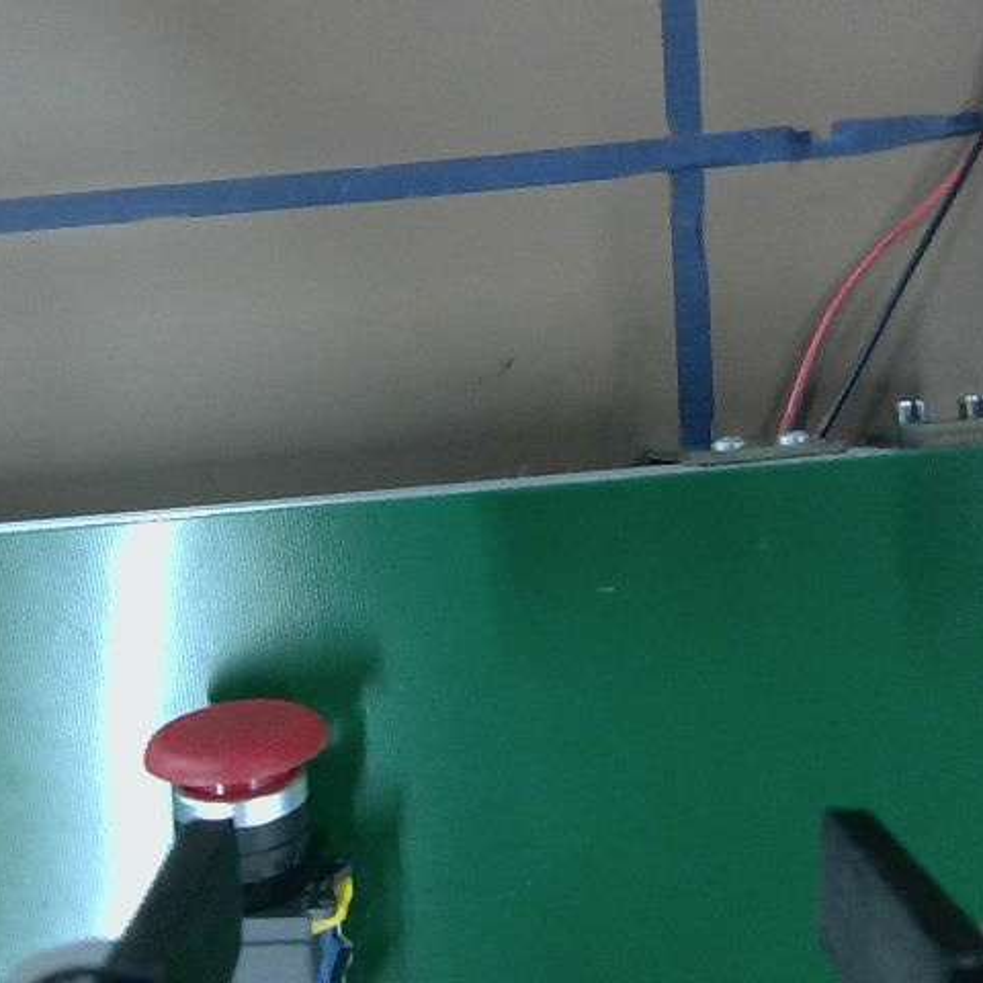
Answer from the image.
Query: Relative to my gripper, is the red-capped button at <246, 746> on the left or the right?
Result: Left.
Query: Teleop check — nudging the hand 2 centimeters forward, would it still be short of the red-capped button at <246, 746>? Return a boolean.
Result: True
